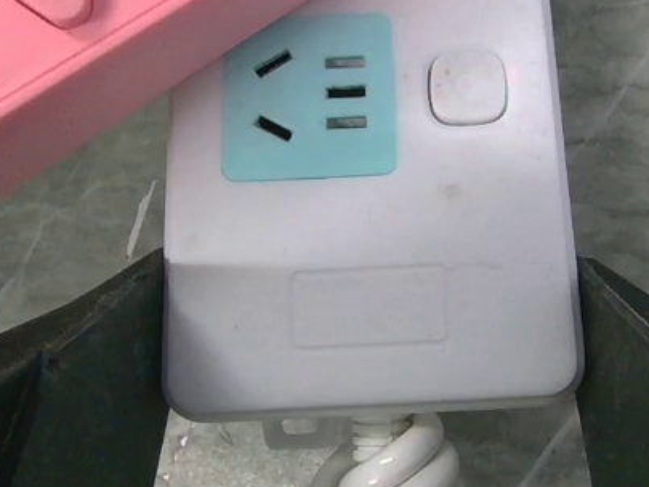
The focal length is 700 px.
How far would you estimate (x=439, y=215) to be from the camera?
0.412ft

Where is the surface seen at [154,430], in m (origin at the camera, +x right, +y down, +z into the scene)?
(-0.030, 0.033, 0.133)

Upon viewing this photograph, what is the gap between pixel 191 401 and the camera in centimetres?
12.8

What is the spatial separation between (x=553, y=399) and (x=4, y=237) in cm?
18.1

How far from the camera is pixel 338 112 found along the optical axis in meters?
0.126

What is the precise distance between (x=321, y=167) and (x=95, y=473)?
59 mm

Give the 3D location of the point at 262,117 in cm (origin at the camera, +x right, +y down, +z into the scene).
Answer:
(-1.1, -2.3, 12.7)

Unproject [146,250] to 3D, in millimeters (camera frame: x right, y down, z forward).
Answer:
(-52, 2, 214)

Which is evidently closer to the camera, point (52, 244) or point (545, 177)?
point (545, 177)

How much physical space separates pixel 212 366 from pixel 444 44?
0.073 metres

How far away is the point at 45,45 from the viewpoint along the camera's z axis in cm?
10.2

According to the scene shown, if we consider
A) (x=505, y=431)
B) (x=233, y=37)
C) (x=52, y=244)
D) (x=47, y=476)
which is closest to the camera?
(x=47, y=476)

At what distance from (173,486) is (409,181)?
0.403ft

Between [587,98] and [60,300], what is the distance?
0.165 metres

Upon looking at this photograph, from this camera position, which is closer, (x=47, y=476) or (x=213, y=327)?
(x=47, y=476)

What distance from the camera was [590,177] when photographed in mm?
172

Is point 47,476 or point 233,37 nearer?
point 47,476

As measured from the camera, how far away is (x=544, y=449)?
0.560 ft

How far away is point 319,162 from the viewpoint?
0.408 feet

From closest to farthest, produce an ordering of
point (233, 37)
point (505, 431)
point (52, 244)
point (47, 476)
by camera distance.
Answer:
point (47, 476), point (233, 37), point (505, 431), point (52, 244)

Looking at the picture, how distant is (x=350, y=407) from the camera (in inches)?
4.99

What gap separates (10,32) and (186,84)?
3.3 cm

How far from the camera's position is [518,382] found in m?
0.122
